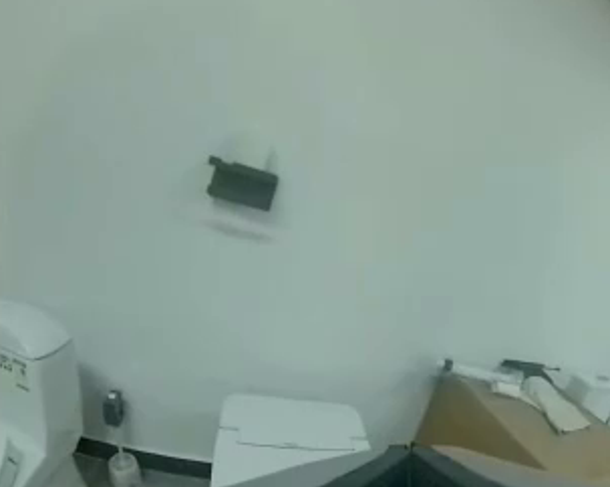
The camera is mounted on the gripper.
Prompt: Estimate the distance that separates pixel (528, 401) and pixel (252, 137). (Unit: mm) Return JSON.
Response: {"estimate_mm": 1218}

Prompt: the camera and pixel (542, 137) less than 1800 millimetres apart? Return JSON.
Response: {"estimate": true}

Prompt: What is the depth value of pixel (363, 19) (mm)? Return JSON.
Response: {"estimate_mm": 820}

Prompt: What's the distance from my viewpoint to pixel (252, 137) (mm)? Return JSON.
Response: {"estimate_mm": 809}

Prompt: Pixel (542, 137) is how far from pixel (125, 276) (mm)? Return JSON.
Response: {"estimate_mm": 1451}

